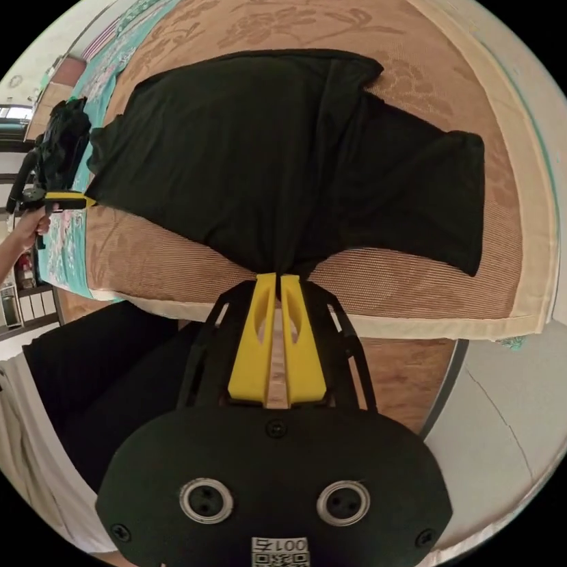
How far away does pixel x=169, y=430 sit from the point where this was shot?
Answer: That's 0.040 m.
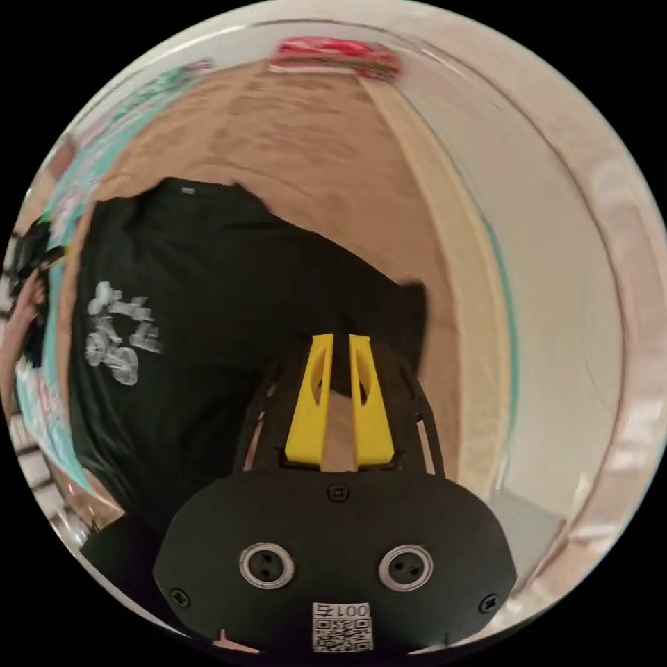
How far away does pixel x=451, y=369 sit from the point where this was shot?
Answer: That's 0.248 m.
